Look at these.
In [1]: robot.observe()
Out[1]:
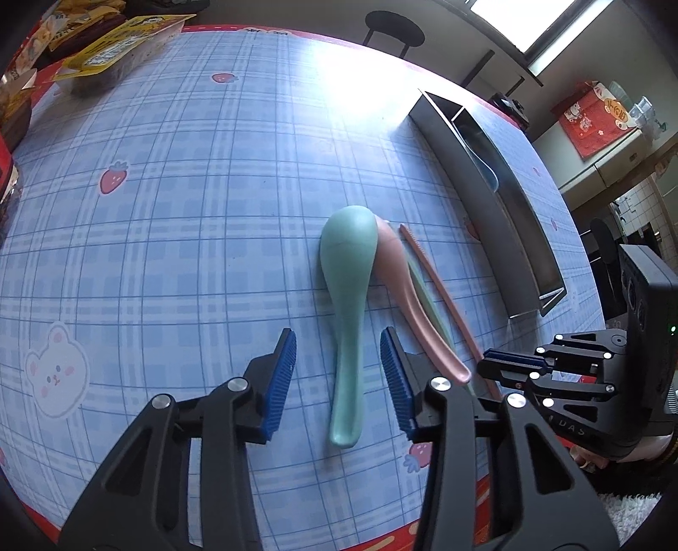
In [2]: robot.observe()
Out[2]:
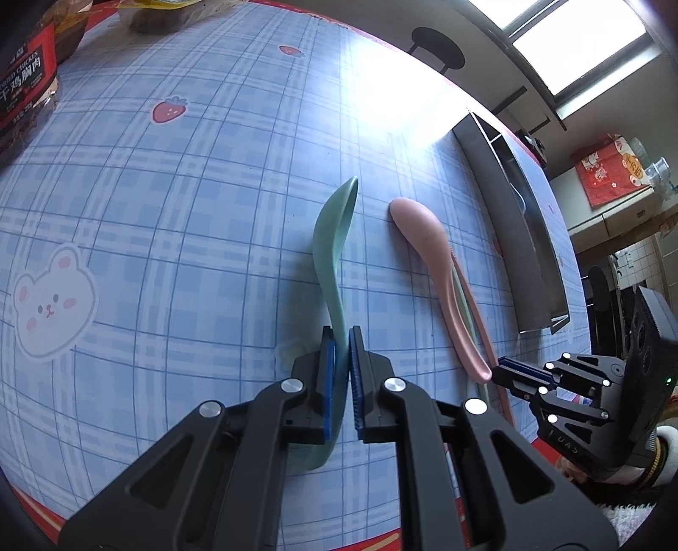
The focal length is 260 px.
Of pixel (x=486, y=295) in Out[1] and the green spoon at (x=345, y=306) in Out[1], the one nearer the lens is the green spoon at (x=345, y=306) in Out[1].
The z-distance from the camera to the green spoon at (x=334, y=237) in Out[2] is 0.116 meters.
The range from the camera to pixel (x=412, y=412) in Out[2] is 0.065 meters.
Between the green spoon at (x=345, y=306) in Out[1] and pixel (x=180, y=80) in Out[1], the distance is 0.283 meters.
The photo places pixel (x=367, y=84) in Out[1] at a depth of 0.282 meters.
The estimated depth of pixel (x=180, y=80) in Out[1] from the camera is 0.180 meters.
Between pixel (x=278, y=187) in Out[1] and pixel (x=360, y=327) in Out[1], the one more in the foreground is pixel (x=360, y=327) in Out[1].
